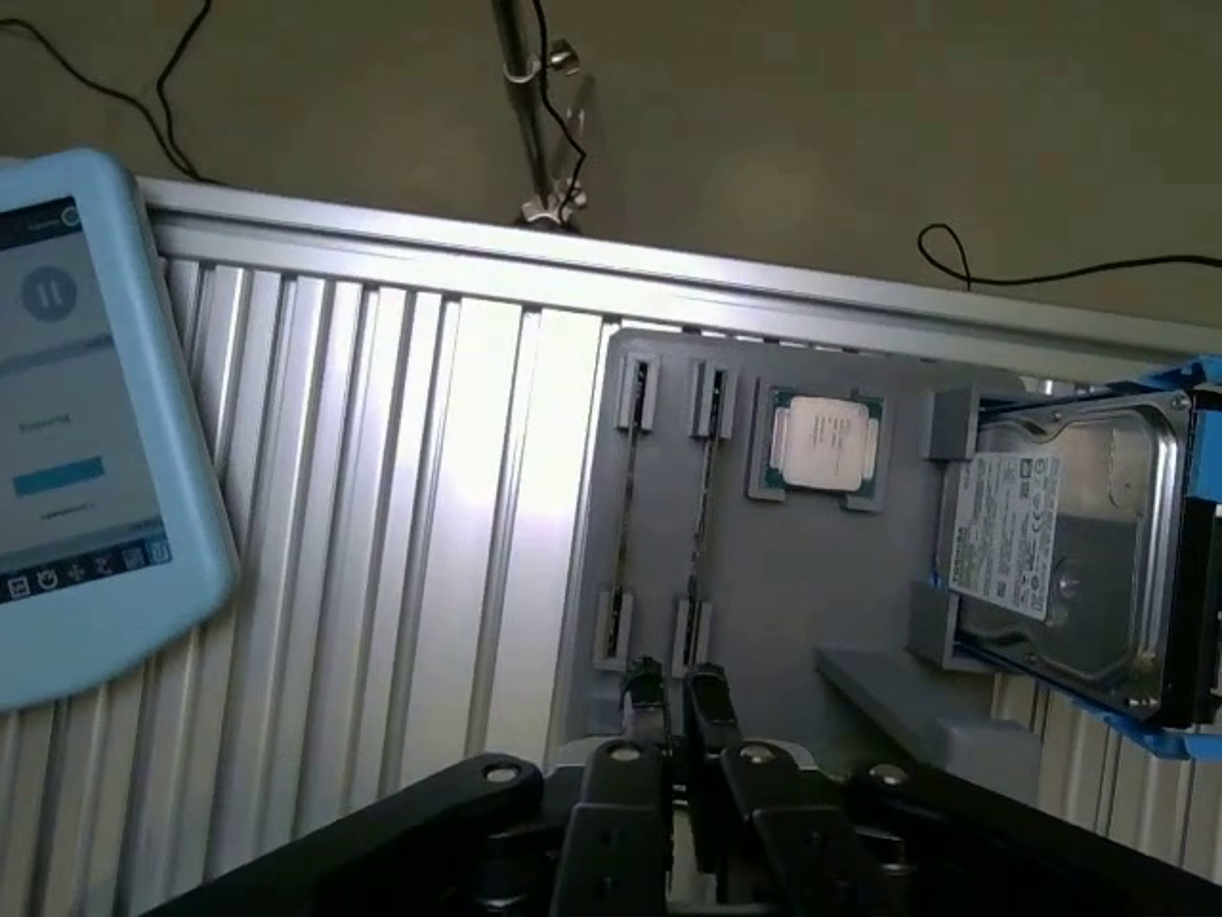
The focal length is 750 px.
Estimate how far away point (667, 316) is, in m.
0.366
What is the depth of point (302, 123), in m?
1.183
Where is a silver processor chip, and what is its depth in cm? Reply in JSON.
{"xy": [825, 444], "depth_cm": 34.7}
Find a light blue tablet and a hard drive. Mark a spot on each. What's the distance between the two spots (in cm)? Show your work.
Light blue tablet: pixel (77, 421), depth ≈ 32.1 cm
Hard drive: pixel (1060, 556), depth ≈ 26.1 cm
Gap across the image ≈ 39.1 cm
Depth gap = 32.1 - 26.1 = 6.0 cm
Distance = √(gap across the image² + depth gap²) = √(39.1² + 6.0²) = 39.6 cm
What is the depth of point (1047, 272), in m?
1.211
